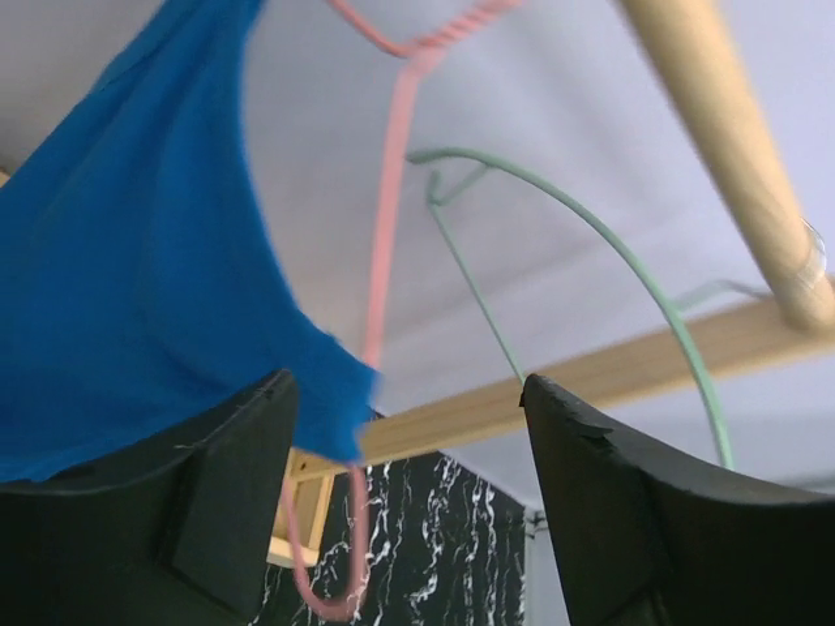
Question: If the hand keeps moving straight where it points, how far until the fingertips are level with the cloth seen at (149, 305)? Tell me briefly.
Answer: Something like 9.0 centimetres.

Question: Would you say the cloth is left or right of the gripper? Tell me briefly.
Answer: Going by the photo, left.

